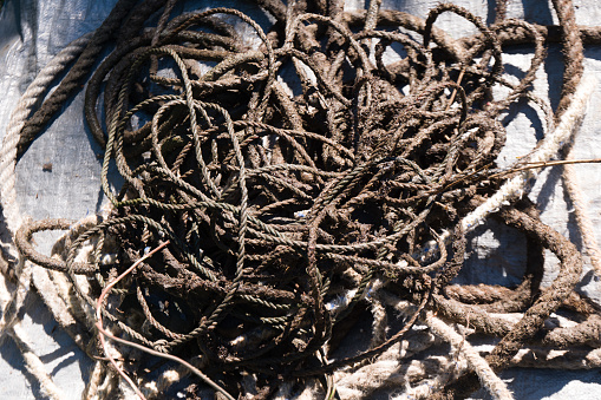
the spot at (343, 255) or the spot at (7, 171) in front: the spot at (343, 255)
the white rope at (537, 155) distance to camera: 105.7 cm
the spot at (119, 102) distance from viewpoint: 111.0 cm
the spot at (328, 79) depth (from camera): 111.0 cm
